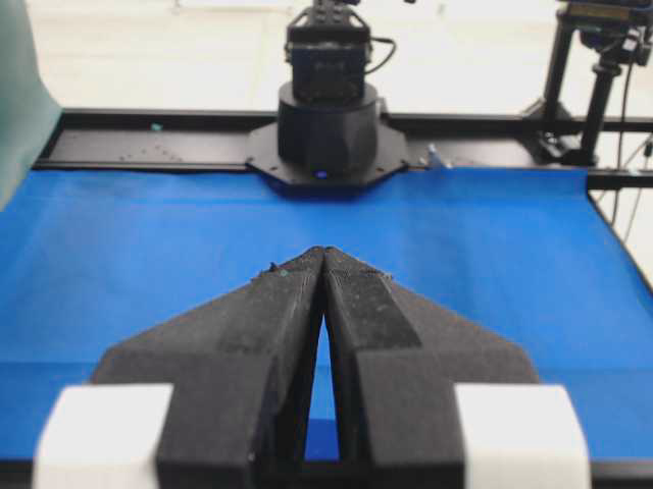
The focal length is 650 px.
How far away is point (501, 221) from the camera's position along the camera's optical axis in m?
0.717

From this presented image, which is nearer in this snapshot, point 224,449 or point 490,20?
point 224,449

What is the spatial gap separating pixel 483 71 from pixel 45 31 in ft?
6.831

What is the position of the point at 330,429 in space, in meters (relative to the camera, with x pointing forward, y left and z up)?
(0.425, -0.010, -0.124)

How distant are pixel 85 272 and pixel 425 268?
13.17 inches

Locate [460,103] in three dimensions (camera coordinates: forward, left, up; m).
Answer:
(2.400, -0.538, 0.506)

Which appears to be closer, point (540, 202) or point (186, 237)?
point (186, 237)

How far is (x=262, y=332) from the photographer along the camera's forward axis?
101 millimetres

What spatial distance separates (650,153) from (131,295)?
65.3 cm

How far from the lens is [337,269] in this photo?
5.52 inches

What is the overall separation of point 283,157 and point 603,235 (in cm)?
37.2

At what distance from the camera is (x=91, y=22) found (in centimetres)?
326.6

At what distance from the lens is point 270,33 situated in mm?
3140

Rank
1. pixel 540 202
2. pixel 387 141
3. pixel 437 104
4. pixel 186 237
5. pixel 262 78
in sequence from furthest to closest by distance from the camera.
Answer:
1. pixel 262 78
2. pixel 437 104
3. pixel 387 141
4. pixel 540 202
5. pixel 186 237

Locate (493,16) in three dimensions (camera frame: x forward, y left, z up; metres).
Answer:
(3.390, -0.933, 1.171)

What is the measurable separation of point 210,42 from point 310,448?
283.8 cm

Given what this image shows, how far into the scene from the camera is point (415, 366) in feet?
0.294

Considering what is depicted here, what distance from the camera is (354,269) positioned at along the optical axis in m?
0.141

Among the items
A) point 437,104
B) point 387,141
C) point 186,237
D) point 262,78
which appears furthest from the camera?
point 262,78

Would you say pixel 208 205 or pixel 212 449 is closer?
pixel 212 449

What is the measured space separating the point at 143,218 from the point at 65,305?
0.500 feet

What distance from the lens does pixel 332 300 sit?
13.3 centimetres

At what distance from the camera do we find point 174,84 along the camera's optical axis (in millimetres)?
2563
